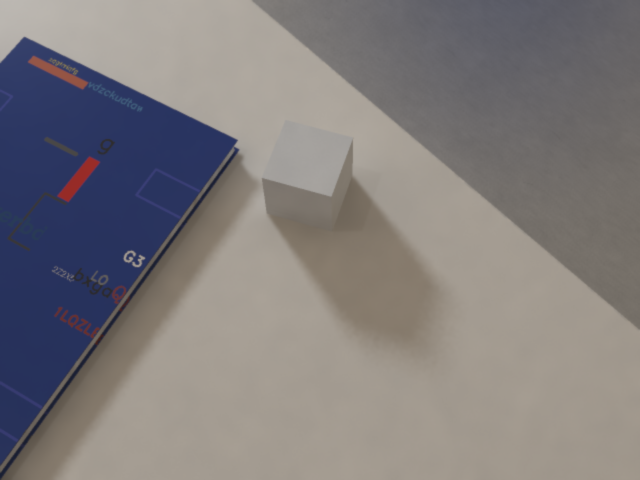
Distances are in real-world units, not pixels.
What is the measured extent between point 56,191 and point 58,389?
0.316 ft

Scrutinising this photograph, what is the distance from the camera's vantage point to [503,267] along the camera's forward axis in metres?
0.44

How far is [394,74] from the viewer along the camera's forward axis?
155.6cm

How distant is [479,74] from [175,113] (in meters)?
1.16

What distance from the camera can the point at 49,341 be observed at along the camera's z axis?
1.351 ft

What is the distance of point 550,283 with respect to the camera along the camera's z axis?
431 mm

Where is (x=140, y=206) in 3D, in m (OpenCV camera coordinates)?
(-0.084, -0.016, 0.442)

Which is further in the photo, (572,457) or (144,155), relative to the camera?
(144,155)

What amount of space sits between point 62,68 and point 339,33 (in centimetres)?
115.9

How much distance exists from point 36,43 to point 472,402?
0.933 feet

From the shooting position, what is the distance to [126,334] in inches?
16.69

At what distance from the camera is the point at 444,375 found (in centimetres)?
41.2

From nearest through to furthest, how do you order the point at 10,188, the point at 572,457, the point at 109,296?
the point at 572,457, the point at 109,296, the point at 10,188

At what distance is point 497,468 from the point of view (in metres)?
0.39

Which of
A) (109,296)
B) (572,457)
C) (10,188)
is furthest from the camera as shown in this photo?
(10,188)

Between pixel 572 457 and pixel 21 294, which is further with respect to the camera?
pixel 21 294

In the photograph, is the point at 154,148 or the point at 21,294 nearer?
the point at 21,294

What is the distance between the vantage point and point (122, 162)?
0.45m

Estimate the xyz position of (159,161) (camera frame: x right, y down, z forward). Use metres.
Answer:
(-0.077, -0.038, 0.454)

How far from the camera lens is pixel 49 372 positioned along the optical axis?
40.5 cm

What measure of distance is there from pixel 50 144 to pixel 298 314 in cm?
14.9

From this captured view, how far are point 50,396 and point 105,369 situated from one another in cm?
2.7

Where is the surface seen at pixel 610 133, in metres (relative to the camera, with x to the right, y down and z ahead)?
(0.458, -0.168, 1.494)
